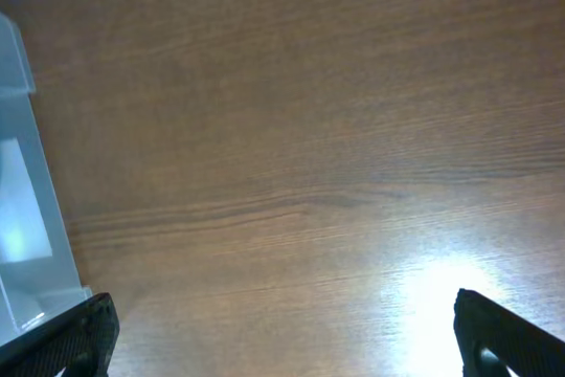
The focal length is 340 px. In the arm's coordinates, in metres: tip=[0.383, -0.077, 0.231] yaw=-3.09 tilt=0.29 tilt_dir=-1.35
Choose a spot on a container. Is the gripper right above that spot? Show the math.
Container: at (12, 272)
Where the gripper would land: (290, 187)
Offset right in the image ≈ -0.297 m
Offset up in the image ≈ -0.096 m
Image right, in the arm's axes = (cos(yaw), sin(yaw)) = (cos(-3.09), sin(-3.09)) = (-0.999, -0.052)
Image up, in the arm's axes = (-sin(yaw), cos(yaw)) = (0.052, -0.999)
Move = offset right × image right + offset up × image up = -0.297 × (-0.999, -0.052) + (-0.096) × (0.052, -0.999) = (0.292, 0.111) m
New position = tip + move = (0.383, -0.077) + (0.292, 0.111) = (0.675, 0.034) m
Distance to move = √(0.292² + 0.111²) = 0.312 m
Lined up (within 0.02 m)? 0.312 ≥ 0.02, so no
